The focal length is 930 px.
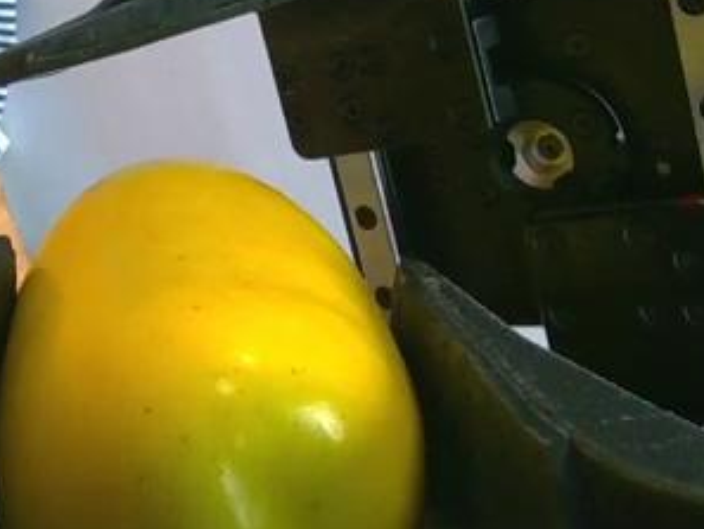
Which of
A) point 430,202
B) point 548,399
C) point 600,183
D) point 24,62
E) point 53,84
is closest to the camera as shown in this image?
point 548,399

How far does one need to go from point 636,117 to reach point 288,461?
4.68 inches

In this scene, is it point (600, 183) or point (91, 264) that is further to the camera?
point (600, 183)

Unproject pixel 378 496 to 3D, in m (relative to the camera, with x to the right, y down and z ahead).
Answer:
(0.002, 0.025, 0.104)

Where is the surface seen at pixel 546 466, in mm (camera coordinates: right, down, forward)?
(17, 18, 88)

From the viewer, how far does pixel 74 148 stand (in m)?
0.673

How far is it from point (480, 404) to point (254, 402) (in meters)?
0.026

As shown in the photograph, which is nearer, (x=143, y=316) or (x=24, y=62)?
(x=143, y=316)

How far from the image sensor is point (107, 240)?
0.118 meters

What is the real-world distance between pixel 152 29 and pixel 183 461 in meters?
0.079

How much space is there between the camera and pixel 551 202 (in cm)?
19.9

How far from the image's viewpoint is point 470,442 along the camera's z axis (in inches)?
4.39

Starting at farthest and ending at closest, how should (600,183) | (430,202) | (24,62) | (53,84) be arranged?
(53,84) → (430,202) → (600,183) → (24,62)

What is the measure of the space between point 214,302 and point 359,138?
108 mm

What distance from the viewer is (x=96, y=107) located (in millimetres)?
661

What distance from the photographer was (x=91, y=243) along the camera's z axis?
0.119 meters

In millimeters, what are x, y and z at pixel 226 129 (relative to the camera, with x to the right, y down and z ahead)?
(-91, -98, 662)

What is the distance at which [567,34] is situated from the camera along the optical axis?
0.187 metres

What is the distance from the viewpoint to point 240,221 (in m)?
0.121

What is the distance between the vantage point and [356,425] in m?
0.103

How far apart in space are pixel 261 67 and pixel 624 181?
18.98 inches

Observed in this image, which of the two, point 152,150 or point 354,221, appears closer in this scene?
point 354,221

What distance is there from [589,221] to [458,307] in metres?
0.070
